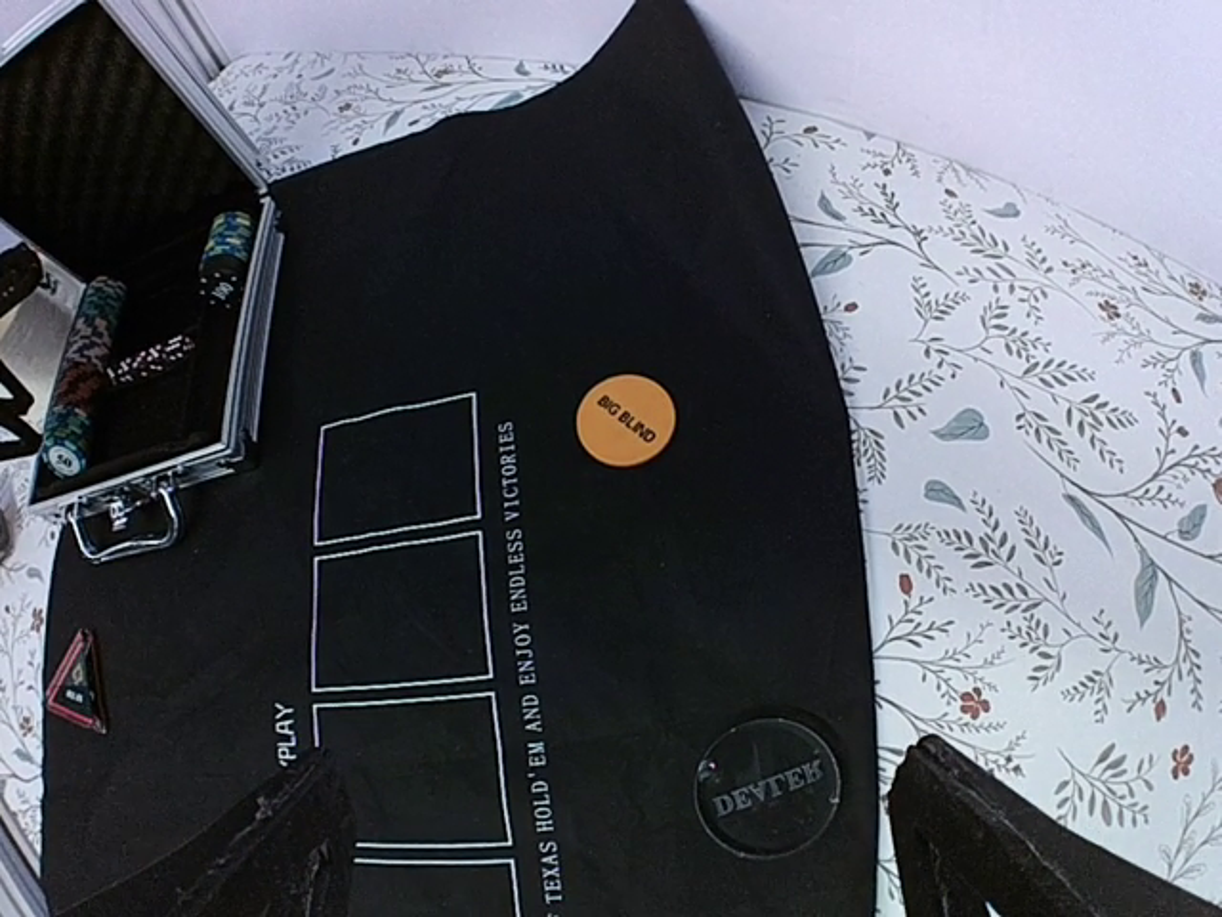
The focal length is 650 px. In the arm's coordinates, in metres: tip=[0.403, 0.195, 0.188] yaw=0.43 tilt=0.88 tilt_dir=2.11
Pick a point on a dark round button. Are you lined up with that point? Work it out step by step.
Dark round button: at (770, 774)
Where the gripper would land if lowered straight down: (680, 757)
Error right in the picture ≈ 0.037 m
Error up in the picture ≈ -0.010 m
Picture right, in the arm's axes = (cos(yaw), sin(yaw)) = (cos(0.43), sin(0.43)) = (0.909, 0.417)
Picture up, in the arm's axes = (-sin(yaw), cos(yaw)) = (-0.417, 0.909)
Move = error right × picture right + error up × picture up = 0.037 × (0.909, 0.417) + (-0.010) × (-0.417, 0.909) = (0.038, 0.006) m
Target = tip + move = (0.403, 0.195) + (0.038, 0.006) = (0.441, 0.201) m
Distance to move = √(0.038² + 0.006²) = 0.038 m
Lined up (within 0.02 m)? 0.038 ≥ 0.02, so no
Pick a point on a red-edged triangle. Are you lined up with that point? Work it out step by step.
Red-edged triangle: at (73, 696)
Where the gripper would land if lowered straight down: (680, 757)
Error right in the picture ≈ -0.374 m
Error up in the picture ≈ -0.001 m
Picture right, in the arm's axes = (cos(yaw), sin(yaw)) = (cos(0.43), sin(0.43)) = (0.909, 0.417)
Picture up, in the arm's axes = (-sin(yaw), cos(yaw)) = (-0.417, 0.909)
Move = error right × picture right + error up × picture up = -0.374 × (0.909, 0.417) + (-0.001) × (-0.417, 0.909) = (-0.340, -0.157) m
Target = tip + move = (0.403, 0.195) + (-0.340, -0.157) = (0.063, 0.038) m
Distance to move = √((-0.340)² + (-0.157)²) = 0.374 m
Lined up (within 0.02 m)? 0.374 ≥ 0.02, so no
